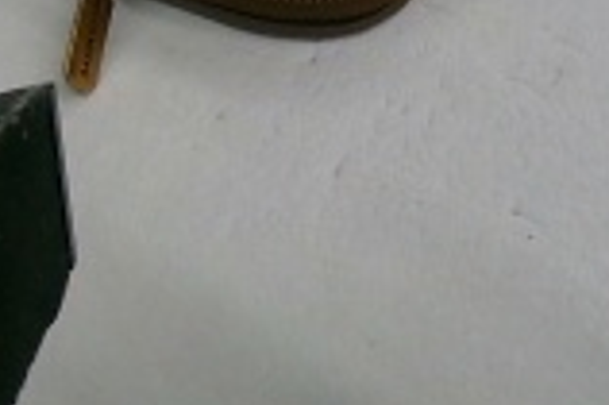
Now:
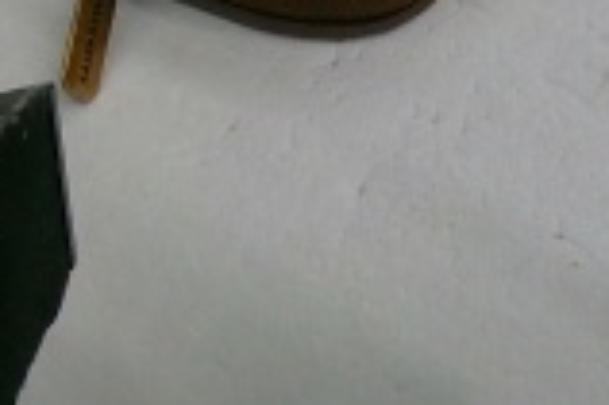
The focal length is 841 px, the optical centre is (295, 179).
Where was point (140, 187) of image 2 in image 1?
[136, 169]
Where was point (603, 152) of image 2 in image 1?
[556, 139]
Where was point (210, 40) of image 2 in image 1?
[199, 39]
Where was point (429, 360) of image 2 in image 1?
[398, 320]
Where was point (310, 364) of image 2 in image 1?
[291, 323]
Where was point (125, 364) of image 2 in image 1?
[124, 324]
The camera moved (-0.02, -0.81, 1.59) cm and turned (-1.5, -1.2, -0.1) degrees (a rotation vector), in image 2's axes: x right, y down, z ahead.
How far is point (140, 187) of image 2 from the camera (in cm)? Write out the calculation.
In image 1: (136, 169)
Lens distortion: small
Corrected for the turn = (136, 169) rotated by (1.5, 1.2, 0.1) degrees = (154, 147)
Shift in y = 147 − 187 = -40 px
Pixels from centre = 147 − 179 = -32 px
Depth = (focal length × move down − pixels from centre × move ahead) ÷ shift = (841 × (-0.81) − (-32) × 1.59) ÷ (-40) = (-681.21 − (-50.88)) ÷ (-40) = -630.33 ÷ (-40) = 15.8 cm
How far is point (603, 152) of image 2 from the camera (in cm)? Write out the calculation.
In image 1: (556, 139)
Lens distortion: small
Corrected for the turn = (556, 139) rotated by (1.5, 1.2, 0.1) degrees = (576, 117)
Shift in y = 117 − 152 = -35 px
Pixels from centre = 117 − 179 = -62 px
Depth = (focal length × move down − pixels from centre × move ahead) ÷ shift = (841 × (-0.81) − (-62) × 1.59) ÷ (-35) = (-681.21 − (-98.58)) ÷ (-35) = -582.63 ÷ (-35) = 16.6 cm
